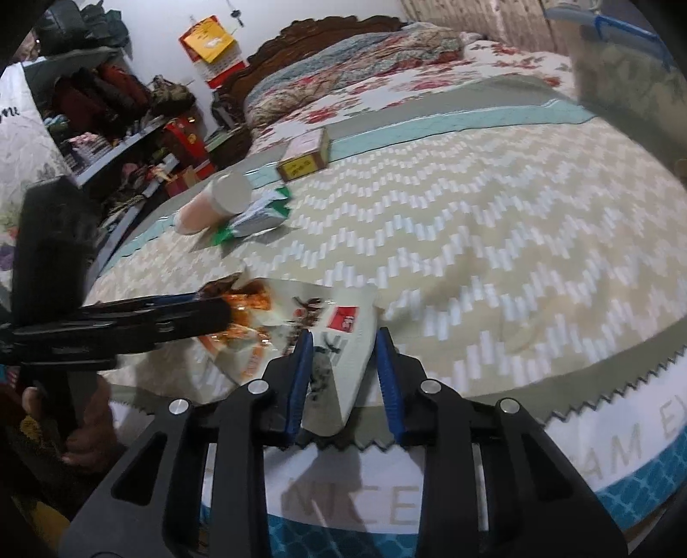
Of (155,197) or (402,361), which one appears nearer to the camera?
(402,361)

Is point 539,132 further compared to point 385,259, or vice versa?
point 539,132

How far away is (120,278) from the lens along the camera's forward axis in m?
0.36

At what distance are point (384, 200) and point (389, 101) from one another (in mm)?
686

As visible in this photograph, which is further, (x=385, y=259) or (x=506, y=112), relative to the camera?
(x=506, y=112)

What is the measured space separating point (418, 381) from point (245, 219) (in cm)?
22.1

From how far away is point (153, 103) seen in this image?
4.196ft

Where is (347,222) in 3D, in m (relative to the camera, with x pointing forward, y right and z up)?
(0.204, 0.003, 0.041)

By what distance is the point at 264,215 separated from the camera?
9.27 inches

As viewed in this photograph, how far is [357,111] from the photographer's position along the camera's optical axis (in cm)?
70.3

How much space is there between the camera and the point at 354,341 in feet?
0.43

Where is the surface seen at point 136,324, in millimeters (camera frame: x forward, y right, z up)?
(100, -103, -24)

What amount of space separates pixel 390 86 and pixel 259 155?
2.340ft

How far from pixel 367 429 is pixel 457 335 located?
0.06 metres

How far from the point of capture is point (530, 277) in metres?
0.12

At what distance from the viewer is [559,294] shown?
0.339ft

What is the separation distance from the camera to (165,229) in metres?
0.40
